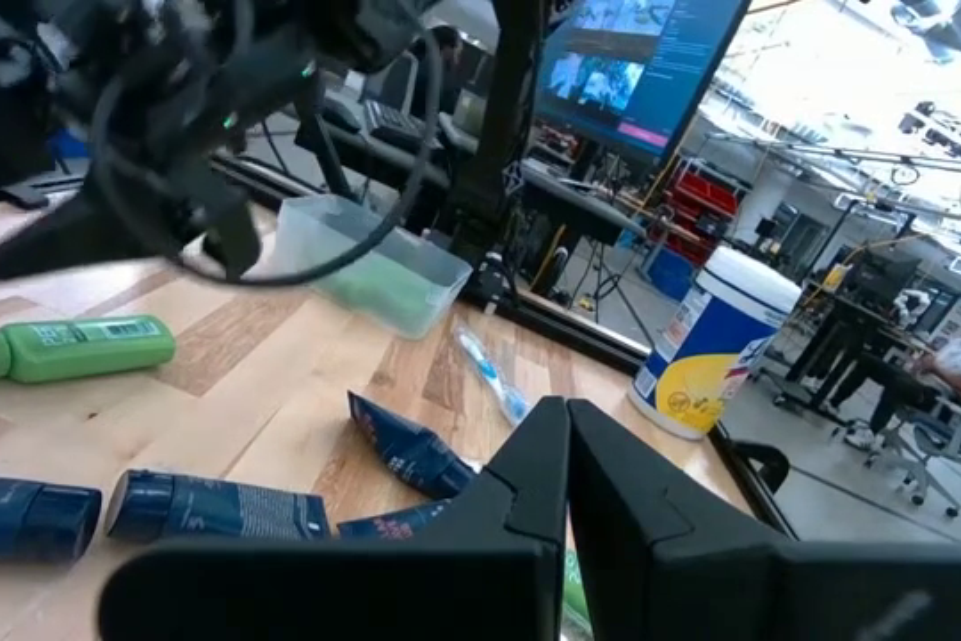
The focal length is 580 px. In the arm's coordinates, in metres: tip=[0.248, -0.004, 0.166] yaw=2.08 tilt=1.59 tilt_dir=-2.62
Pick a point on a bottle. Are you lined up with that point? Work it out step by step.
Bottle: pixel (34, 353)
Where the gripper would land if it went straight down: below the image
Gap right in the image ≈ -0.208 m
Gap up in the image ≈ 0.179 m
Image right, in the arm's axes = (cos(yaw), sin(yaw)) = (cos(2.08), sin(2.08)) = (-0.487, 0.873)
Image up, in the arm's axes = (-sin(yaw), cos(yaw)) = (-0.873, -0.487)
Move = gap right × image right + gap up × image up = -0.208 × (-0.487, 0.873) + 0.179 × (-0.873, -0.487) = (-0.055, -0.269) m
New position = tip + move = (0.248, -0.004) + (-0.055, -0.269) = (0.193, -0.273) m
Distance to move = √((-0.055)² + (-0.269)²) = 0.275 m
Lined up (within 0.02 m)? 0.275 ≥ 0.02, so no
